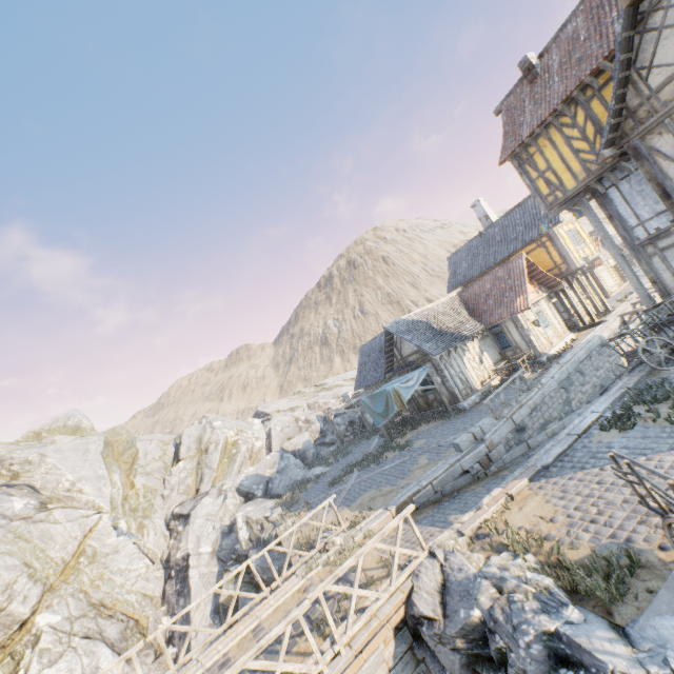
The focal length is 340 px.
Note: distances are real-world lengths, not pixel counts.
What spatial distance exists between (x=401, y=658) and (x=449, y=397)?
14.1 meters

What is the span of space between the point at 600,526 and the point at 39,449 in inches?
1181

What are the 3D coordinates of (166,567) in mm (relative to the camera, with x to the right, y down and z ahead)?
(-10125, 13699, 20062)

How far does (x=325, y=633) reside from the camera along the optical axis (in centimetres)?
717

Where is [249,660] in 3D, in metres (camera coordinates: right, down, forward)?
(-1.47, 5.42, 5.64)

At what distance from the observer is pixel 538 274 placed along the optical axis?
70.5 feet

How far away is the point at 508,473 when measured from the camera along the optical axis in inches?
470

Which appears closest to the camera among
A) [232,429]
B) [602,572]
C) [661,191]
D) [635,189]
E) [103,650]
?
[602,572]

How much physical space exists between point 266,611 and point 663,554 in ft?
29.0

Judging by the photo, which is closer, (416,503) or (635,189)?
(416,503)

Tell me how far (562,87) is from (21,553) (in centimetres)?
3238

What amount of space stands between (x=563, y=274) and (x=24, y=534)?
115 feet

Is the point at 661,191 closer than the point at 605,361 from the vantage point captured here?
Yes

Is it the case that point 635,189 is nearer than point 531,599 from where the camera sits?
No

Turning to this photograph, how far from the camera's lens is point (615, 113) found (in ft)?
33.0

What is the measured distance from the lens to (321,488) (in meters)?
18.4

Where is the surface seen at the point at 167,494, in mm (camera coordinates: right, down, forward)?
(-11951, 11132, 23828)

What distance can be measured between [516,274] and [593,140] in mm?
9001

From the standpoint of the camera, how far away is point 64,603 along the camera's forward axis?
16.6m

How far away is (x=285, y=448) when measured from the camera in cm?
2792

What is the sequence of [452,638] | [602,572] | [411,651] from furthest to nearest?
[411,651], [452,638], [602,572]

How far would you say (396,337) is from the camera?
858 inches

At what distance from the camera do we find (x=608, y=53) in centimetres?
1096
